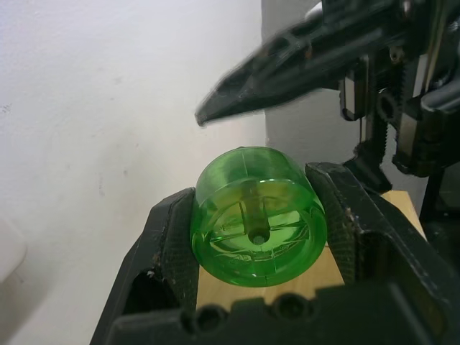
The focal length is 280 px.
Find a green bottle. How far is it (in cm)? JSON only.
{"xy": [259, 231], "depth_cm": 8.7}
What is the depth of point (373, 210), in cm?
6.8
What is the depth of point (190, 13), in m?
0.352
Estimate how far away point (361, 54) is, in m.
0.092
